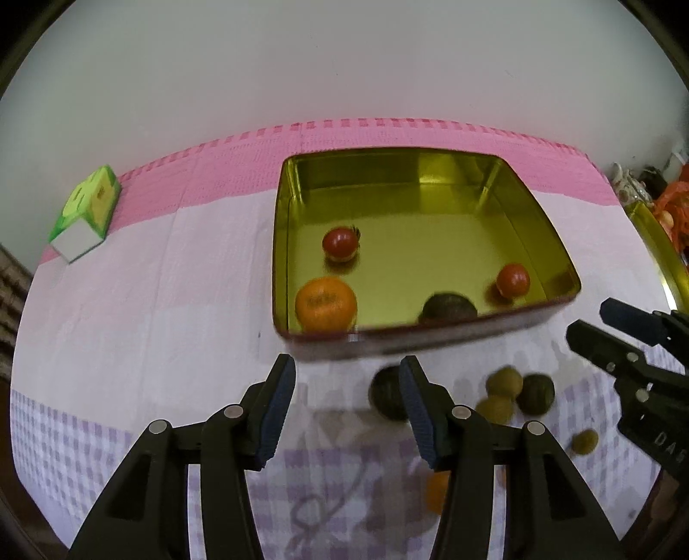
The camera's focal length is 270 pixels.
**How wide must the gripper open to fit around the tomato near (x=340, y=241)?
A: 1 inch B: 2 inches**
A

**what is distance of the tomato near (x=340, y=241) to the camera
A: 8 inches B: 13 inches**
A

**Any idea how far the larger orange near (x=326, y=304) is from the tomato near (x=340, y=241)?
A: 9 inches B: 1 inch C: 2 inches D: 5 inches**
C

